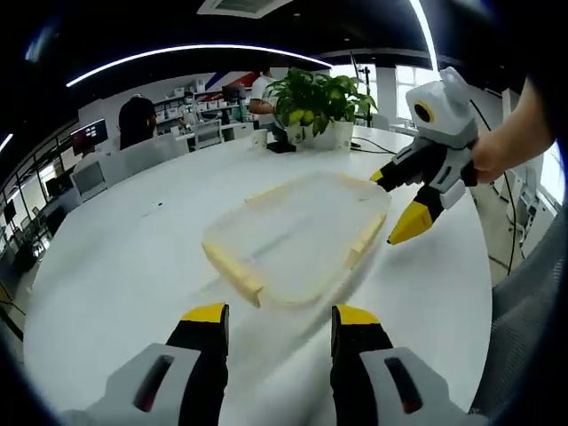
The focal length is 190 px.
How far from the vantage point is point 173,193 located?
407 mm

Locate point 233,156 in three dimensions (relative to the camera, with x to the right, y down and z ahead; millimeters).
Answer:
(-173, -232, 650)

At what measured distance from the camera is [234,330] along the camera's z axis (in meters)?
0.138

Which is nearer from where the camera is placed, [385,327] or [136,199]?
[385,327]

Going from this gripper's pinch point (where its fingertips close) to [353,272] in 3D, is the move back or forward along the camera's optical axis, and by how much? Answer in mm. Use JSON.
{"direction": "forward", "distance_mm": 60}

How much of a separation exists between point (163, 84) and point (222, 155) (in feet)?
18.052

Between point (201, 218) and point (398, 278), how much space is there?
0.297 meters

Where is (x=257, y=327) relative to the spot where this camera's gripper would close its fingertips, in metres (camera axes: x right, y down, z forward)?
(-0.017, 0.041, 0.017)

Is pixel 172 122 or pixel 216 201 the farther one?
pixel 172 122

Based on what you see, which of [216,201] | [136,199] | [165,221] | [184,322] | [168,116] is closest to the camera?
[184,322]

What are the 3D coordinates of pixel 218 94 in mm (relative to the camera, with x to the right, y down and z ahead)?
(-1949, -3922, 4707)

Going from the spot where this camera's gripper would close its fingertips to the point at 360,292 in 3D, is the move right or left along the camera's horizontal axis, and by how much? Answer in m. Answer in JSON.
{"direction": "right", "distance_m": 0.080}

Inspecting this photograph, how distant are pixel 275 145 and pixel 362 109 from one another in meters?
0.363

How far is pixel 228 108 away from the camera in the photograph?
13.204 ft

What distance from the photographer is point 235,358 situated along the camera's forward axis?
4.56 inches

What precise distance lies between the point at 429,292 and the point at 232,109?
15.788 ft

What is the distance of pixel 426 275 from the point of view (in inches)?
6.31

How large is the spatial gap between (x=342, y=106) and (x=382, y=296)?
594 mm

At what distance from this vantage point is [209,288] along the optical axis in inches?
6.99

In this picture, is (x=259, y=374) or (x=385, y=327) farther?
(x=385, y=327)

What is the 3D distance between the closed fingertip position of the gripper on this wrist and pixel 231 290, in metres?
0.073

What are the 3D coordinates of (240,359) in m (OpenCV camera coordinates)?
(-0.032, 0.110, 0.115)

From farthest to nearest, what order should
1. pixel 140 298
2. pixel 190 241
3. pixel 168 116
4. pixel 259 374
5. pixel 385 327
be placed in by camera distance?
pixel 168 116 > pixel 190 241 > pixel 140 298 > pixel 385 327 > pixel 259 374

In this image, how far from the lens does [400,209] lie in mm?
279

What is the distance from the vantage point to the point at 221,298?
6.56 inches

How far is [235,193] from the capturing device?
36.6 centimetres

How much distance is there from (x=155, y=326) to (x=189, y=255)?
0.351ft
